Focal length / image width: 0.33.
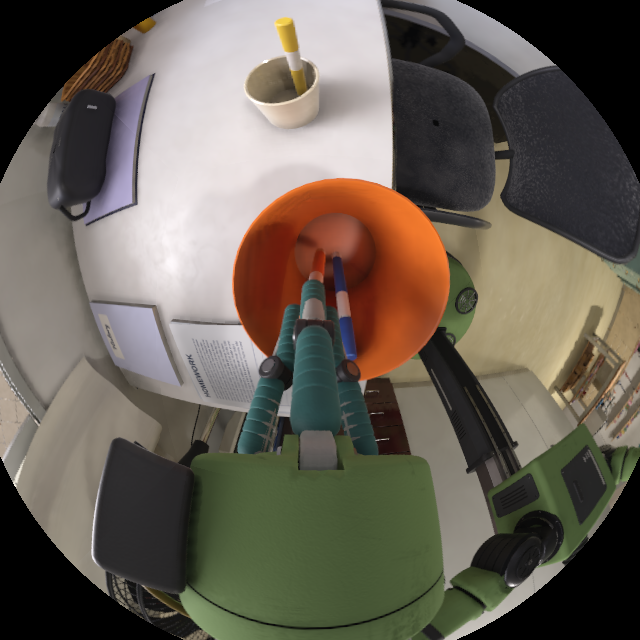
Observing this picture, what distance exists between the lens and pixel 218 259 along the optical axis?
264 millimetres

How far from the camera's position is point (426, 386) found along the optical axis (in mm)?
1305

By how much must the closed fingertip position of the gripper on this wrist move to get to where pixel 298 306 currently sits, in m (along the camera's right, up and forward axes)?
(-0.009, 0.006, 0.005)

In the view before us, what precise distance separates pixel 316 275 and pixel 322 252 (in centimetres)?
6.3

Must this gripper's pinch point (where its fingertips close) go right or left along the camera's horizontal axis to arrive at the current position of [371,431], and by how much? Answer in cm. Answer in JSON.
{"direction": "right", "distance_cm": 2.9}

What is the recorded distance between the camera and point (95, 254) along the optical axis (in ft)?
0.81

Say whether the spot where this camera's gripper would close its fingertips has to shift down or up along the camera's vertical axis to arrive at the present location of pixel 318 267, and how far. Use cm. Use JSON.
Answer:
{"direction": "up", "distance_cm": 4.2}

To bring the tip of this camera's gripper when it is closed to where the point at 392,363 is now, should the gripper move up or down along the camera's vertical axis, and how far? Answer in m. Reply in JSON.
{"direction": "down", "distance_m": 0.037}

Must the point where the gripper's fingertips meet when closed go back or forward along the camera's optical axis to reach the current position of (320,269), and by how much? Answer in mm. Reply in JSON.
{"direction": "forward", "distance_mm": 46}

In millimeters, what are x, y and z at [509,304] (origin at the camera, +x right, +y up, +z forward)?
(1328, 109, 1042)

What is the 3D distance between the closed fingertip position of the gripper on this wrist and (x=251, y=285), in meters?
0.05

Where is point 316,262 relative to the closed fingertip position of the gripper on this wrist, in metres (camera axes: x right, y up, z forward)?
(0.002, 0.050, 0.058)

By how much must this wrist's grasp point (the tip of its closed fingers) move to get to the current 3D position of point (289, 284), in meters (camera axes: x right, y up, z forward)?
(-0.028, 0.036, 0.096)

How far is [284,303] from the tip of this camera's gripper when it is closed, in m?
0.08

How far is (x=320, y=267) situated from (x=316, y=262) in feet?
0.04

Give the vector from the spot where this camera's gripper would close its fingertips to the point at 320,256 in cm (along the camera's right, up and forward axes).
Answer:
(0.6, 6.0, 7.2)

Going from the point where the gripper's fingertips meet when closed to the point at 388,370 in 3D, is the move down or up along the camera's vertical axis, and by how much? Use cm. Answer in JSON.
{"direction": "down", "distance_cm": 4.3}

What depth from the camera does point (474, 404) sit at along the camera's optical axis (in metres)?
0.48

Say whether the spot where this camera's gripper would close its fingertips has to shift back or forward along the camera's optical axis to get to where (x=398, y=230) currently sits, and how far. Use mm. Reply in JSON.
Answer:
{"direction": "forward", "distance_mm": 22}
